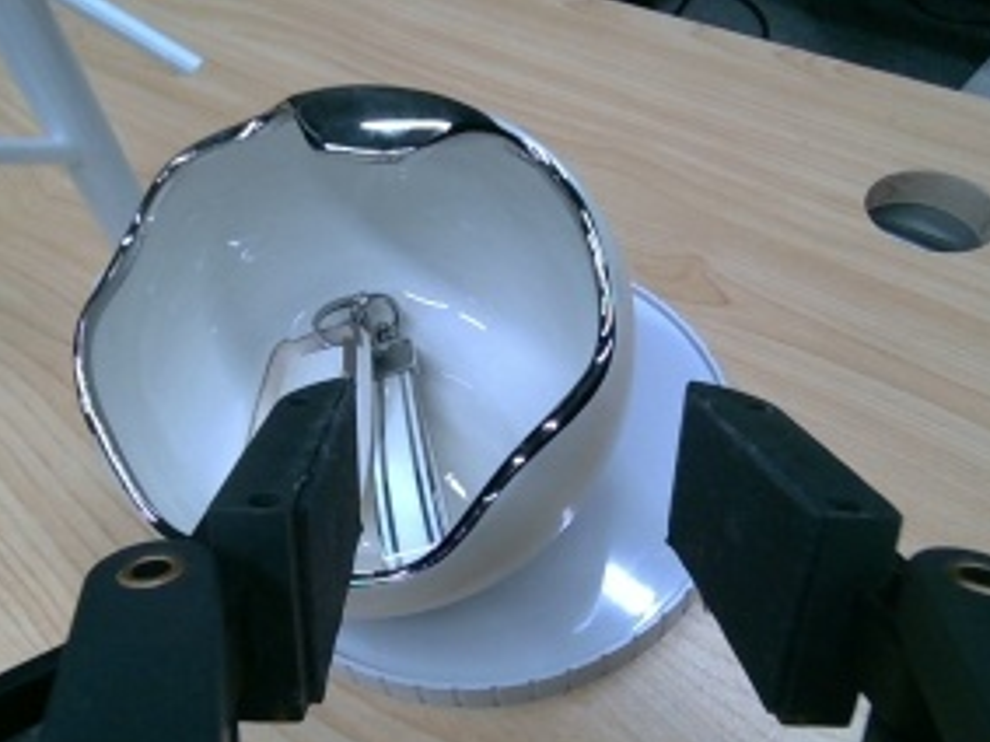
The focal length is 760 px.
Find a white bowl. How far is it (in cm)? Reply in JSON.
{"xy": [372, 197], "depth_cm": 22.7}
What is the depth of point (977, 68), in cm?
138.4
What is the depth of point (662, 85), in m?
0.370
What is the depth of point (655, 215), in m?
0.318
